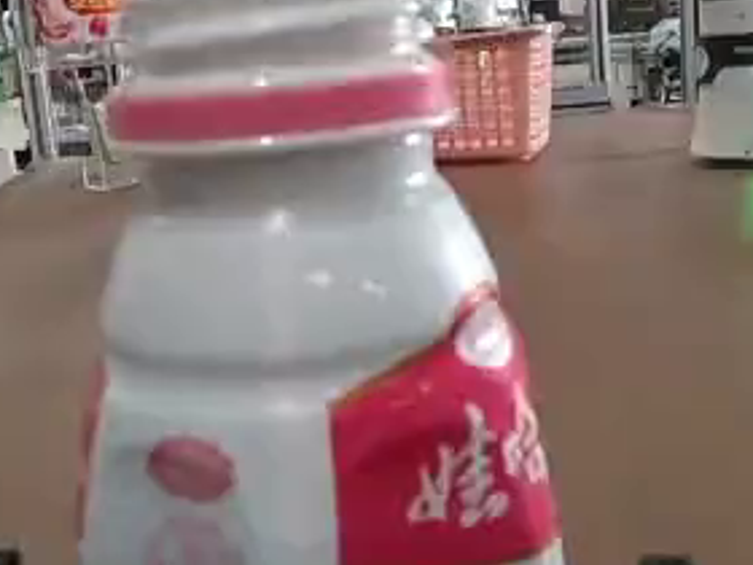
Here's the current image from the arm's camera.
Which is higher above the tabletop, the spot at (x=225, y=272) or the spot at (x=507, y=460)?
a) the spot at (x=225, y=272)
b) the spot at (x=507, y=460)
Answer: a
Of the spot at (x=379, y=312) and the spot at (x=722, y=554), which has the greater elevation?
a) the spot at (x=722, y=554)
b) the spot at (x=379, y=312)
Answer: b
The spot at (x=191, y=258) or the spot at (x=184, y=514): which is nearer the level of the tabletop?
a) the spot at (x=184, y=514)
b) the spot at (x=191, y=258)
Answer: a
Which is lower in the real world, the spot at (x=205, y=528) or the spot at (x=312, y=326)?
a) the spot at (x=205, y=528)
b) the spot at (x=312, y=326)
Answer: a
